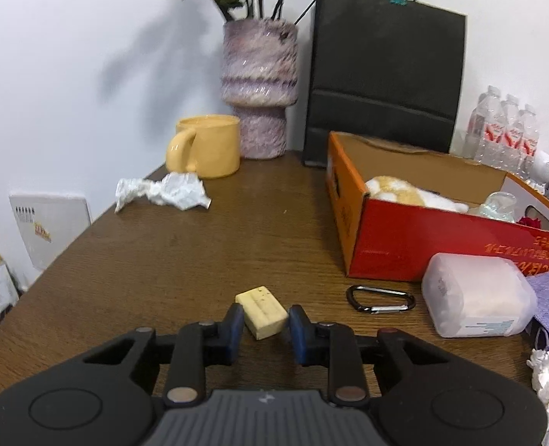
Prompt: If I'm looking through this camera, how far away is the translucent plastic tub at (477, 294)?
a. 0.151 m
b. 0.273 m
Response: a.

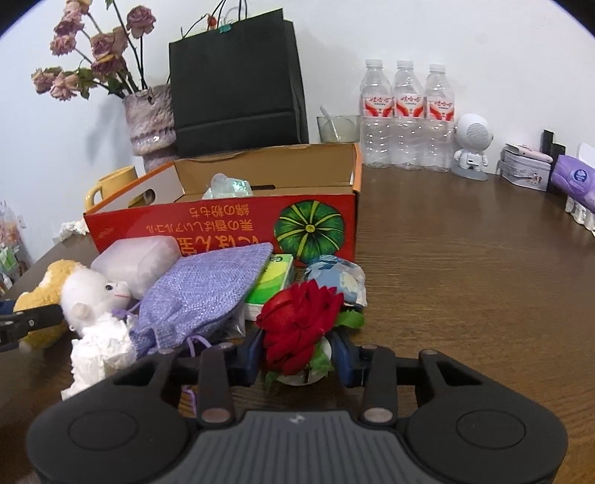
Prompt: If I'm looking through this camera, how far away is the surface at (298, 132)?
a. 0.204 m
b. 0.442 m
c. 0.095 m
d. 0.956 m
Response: b.

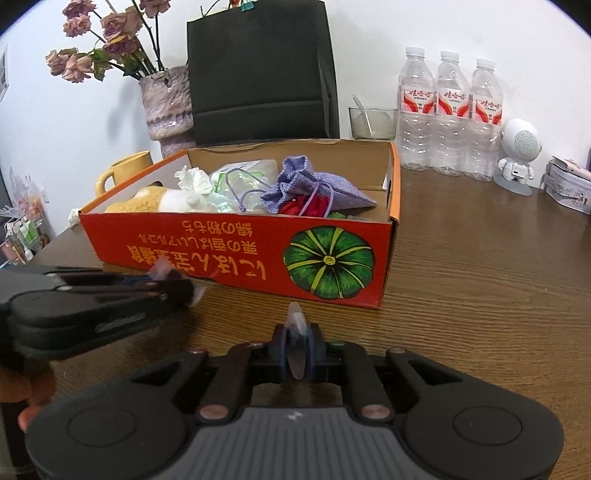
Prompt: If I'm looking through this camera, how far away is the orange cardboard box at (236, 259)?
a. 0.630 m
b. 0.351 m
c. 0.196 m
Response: c.

